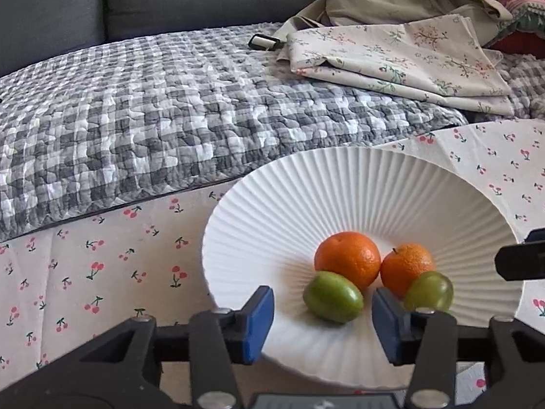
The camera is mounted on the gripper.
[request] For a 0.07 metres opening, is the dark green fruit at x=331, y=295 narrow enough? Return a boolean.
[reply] true
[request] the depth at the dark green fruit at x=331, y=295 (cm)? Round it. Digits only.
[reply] 20
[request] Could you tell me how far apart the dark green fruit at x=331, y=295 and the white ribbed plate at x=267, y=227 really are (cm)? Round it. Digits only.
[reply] 8
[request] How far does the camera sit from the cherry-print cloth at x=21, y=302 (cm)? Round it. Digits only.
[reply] 21
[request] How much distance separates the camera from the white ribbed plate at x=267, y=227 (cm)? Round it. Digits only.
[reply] 26
